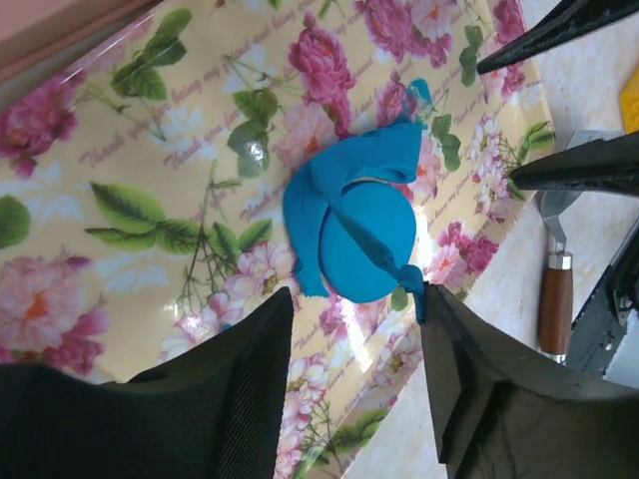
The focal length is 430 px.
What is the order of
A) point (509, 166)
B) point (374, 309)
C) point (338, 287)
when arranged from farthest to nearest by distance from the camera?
1. point (509, 166)
2. point (374, 309)
3. point (338, 287)

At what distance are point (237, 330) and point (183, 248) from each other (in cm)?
7.5

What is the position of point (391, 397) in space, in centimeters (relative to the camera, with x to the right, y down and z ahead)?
(4.1, 8.9, 23.8)

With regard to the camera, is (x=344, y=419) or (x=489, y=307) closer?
(x=344, y=419)

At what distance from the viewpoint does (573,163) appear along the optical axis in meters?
0.174

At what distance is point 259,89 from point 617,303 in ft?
1.540

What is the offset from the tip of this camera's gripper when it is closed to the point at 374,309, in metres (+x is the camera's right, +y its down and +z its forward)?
(0.016, 0.019, 0.087)

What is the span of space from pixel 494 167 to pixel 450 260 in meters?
0.073

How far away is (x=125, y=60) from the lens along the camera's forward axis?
14.8 cm

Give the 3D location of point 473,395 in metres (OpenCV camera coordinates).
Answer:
(0.031, 0.032, 0.085)

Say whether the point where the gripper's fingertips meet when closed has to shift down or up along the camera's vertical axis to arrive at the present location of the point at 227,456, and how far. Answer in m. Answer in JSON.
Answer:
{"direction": "down", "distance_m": 0.019}

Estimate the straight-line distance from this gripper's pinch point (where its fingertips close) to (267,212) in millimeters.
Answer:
62

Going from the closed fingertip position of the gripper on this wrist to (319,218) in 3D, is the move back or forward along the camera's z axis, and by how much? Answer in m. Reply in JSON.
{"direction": "forward", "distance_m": 0.050}

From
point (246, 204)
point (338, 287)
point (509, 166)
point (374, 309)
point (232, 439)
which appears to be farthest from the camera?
point (509, 166)

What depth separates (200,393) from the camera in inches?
2.56

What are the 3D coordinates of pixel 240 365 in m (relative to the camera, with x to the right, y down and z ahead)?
(-0.015, 0.025, 0.086)

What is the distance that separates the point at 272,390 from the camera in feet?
0.369

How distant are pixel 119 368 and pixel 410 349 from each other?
0.506 feet

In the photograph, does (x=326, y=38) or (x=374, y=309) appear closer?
(x=326, y=38)

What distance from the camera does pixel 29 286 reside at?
145 mm

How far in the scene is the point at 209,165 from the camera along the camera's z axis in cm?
17.0

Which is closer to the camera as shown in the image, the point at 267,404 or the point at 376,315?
the point at 267,404

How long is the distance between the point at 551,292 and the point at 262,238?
10.83 inches

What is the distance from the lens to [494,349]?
8.6 centimetres

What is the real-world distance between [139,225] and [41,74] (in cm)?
5.4

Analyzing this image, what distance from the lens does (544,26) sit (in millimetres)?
151

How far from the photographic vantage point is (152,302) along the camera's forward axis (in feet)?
0.547
